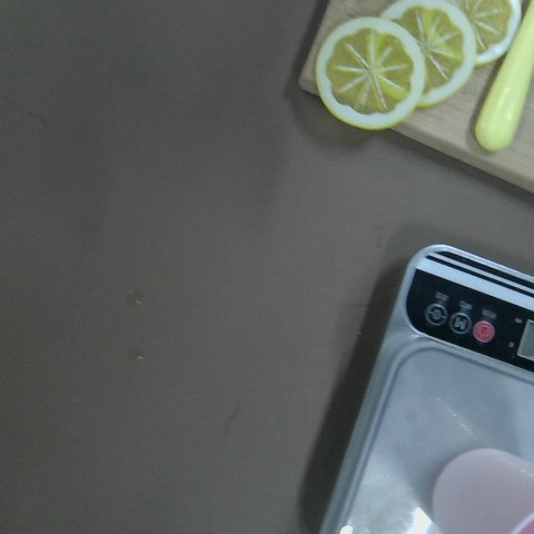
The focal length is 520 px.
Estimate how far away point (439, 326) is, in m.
0.290
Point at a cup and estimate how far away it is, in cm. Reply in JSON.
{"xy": [491, 492], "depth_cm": 23.6}
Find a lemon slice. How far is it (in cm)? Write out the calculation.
Pixel: (369, 69)
Edge pixels: (316, 72), (424, 72)
Span in the image = 424 - 316 = 108 px
True span ≈ 5.8 cm
Depth = focal length · true span / span in the image = 520 · 5.8 / 108 = 27.9 cm
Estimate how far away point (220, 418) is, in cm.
30.4
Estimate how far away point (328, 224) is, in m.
0.305
